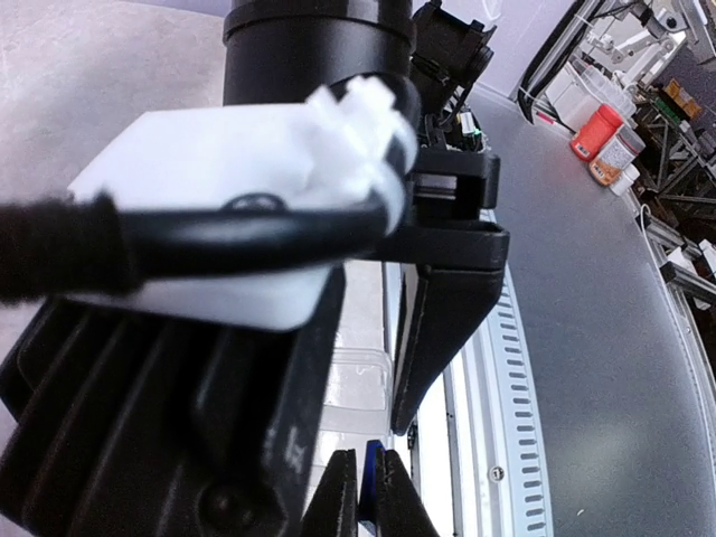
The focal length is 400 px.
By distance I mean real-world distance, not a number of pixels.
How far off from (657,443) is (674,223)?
10.498 ft

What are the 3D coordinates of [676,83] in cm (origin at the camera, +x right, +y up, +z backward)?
(289.6, 170.0, -251.0)

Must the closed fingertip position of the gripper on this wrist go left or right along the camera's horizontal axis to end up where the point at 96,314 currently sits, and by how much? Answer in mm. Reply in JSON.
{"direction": "left", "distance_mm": 27}

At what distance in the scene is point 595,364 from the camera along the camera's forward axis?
332mm

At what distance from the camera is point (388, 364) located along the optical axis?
10.10 inches

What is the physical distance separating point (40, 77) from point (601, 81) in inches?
34.96

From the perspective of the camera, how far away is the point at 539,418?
27.2 cm

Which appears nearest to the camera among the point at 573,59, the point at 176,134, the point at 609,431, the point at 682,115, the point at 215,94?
the point at 176,134

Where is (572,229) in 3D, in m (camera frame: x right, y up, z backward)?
(0.271, 0.050, -0.454)

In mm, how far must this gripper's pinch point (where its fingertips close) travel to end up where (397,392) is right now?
32

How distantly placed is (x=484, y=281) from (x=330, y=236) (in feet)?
0.227

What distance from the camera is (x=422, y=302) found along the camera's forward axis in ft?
0.320

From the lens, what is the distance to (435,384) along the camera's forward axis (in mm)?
260

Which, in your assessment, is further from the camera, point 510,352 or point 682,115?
point 682,115

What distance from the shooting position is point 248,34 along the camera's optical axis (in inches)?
3.41

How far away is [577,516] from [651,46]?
1.249m

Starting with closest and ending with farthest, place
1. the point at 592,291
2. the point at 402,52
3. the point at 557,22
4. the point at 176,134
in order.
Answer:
the point at 176,134 → the point at 402,52 → the point at 592,291 → the point at 557,22

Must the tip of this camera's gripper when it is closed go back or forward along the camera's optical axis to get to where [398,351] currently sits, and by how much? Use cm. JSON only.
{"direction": "forward", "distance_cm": 2.8}

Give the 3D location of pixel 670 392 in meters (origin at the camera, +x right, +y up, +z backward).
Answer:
(0.379, -0.150, -0.361)

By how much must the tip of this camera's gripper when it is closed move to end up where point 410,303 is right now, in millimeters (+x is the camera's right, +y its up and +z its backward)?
(12, 41, -12)

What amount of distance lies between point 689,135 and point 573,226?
11.564 feet

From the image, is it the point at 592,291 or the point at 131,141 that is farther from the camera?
the point at 592,291

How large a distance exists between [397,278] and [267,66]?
0.229m

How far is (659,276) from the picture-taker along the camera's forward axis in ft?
1.646

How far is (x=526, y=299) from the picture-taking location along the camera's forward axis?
1.126 feet

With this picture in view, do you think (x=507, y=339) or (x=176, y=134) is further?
(x=507, y=339)

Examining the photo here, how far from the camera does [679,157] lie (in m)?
2.697
